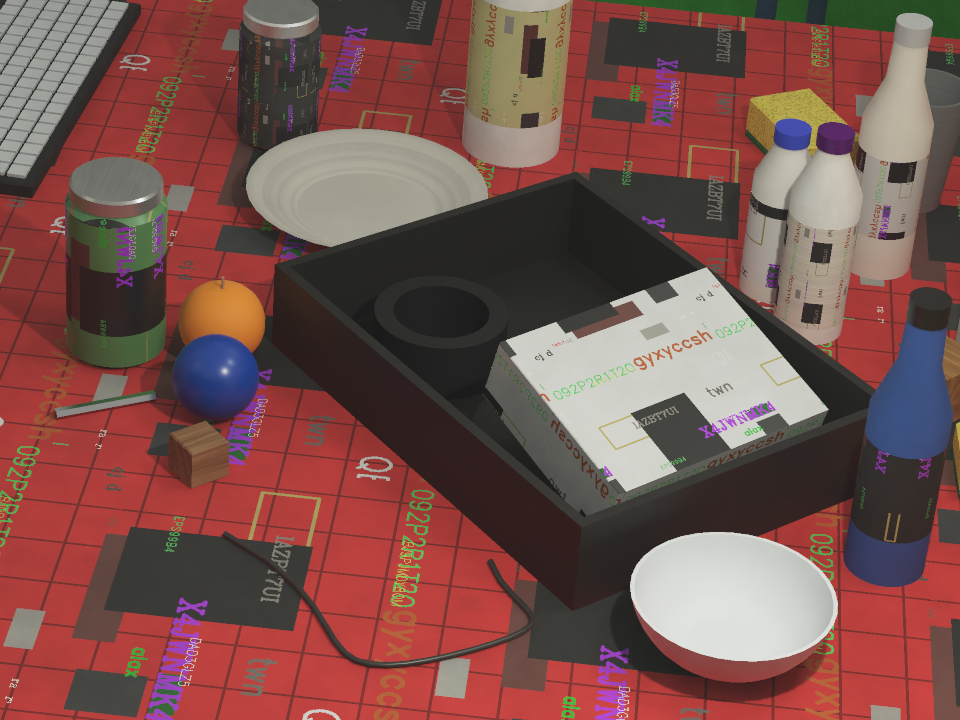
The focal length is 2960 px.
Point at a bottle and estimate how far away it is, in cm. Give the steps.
Position in the image: (820, 239)
Edge pixels: (786, 227), (855, 237)
Size in pixels = sqrt((855 - 786)^2 + (237 - 227)^2) = 70 px
Actual size: about 5.5 cm
Depth = focal length * actual size / size in pixels = 2960 * 5.5 / 70 = 232.6 cm
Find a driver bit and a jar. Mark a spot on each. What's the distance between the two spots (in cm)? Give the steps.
Driver bit: pixel (104, 405), depth: about 227.7 cm
Jar: pixel (116, 263), depth: about 226.9 cm
Difference across the image: about 10.9 cm
Depth difference = 227.7 - 226.9 = 0.8 cm
Distance = sqrt(difference across the image^2 + depth difference^2) = sqrt(10.9^2 + 0.8^2) = 10.9 cm
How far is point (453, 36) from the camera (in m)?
2.84
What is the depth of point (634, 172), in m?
2.65
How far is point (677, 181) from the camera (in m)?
2.64
